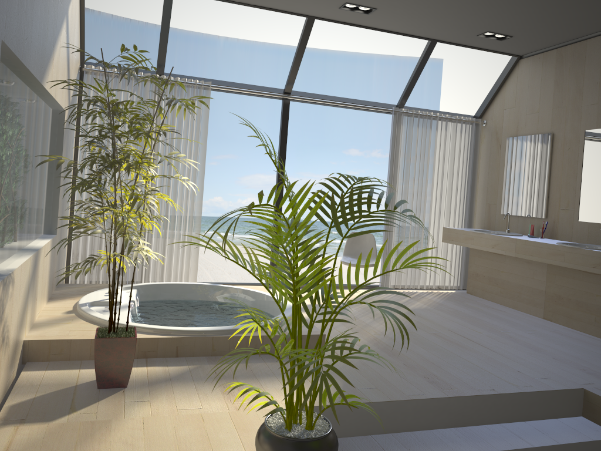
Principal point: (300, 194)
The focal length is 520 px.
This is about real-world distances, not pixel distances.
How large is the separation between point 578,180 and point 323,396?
13.7 ft

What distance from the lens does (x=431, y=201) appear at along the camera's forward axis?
20.0 ft

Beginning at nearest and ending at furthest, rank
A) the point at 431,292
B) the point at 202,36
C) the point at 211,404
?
the point at 211,404, the point at 431,292, the point at 202,36

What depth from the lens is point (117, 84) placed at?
4999 millimetres

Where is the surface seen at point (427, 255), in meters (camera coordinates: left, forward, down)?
(-1.49, 6.09, 0.72)

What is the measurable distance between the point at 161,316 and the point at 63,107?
5.75 ft

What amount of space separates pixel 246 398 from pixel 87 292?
2.75m

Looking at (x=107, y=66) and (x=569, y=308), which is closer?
(x=107, y=66)

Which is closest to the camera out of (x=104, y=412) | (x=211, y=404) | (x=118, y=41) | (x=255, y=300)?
(x=104, y=412)

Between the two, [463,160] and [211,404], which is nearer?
[211,404]

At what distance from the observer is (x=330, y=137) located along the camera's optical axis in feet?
53.3

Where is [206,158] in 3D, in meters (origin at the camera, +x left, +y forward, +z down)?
(2.81, 15.59, -1.06)

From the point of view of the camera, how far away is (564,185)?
201 inches

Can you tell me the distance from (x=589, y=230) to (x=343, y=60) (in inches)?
488

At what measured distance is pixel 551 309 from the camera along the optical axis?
4.99 metres

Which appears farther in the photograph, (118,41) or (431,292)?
(118,41)

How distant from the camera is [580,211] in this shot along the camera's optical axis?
4.92m

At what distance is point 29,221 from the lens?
3.11m

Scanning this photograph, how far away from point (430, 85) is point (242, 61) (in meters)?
5.91

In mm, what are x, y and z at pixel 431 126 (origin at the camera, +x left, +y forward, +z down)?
(-1529, 6057, -790)

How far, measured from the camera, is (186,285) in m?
4.71

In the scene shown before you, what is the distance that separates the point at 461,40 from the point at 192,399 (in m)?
4.44

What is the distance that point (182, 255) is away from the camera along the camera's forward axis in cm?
520
